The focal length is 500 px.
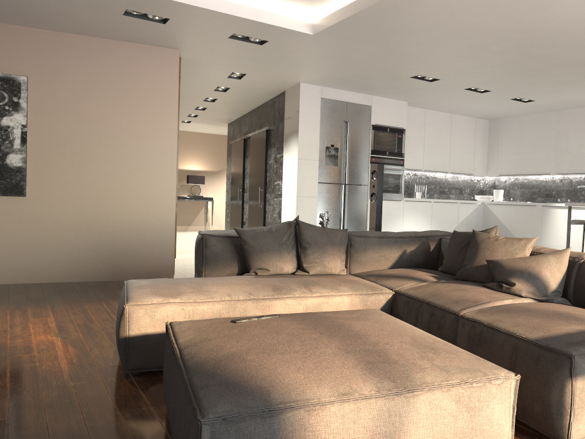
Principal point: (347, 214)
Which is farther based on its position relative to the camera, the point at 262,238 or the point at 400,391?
the point at 262,238

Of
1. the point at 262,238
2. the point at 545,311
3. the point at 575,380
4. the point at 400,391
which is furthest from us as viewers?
the point at 262,238

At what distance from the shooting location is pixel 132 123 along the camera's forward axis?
5.30 meters

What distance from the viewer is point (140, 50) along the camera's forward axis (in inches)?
209

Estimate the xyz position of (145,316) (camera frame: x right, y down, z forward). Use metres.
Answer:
(-1.02, 0.52, 2.55)

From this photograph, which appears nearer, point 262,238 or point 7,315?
point 262,238

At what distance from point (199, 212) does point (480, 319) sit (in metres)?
11.3

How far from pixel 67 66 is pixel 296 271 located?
3508mm

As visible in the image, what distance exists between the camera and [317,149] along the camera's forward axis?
6.99 meters

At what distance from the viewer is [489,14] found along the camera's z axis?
411cm

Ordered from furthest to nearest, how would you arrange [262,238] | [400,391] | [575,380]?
[262,238], [575,380], [400,391]

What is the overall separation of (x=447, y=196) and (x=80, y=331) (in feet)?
23.0

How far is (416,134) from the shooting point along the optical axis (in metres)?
8.32

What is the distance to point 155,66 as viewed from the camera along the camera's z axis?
537 cm

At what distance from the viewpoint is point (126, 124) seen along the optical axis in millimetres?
5276

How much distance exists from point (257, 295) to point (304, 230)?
74cm

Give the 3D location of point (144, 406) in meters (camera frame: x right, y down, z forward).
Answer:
(-0.90, 0.85, 2.22)

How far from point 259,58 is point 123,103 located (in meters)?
1.53

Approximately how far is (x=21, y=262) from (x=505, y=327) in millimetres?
4737

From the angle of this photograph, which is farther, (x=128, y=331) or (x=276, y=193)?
(x=276, y=193)

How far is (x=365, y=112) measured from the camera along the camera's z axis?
7429 millimetres

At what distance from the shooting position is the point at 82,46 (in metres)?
5.08

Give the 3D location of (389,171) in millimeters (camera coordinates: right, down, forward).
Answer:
(648, -656, 7718)
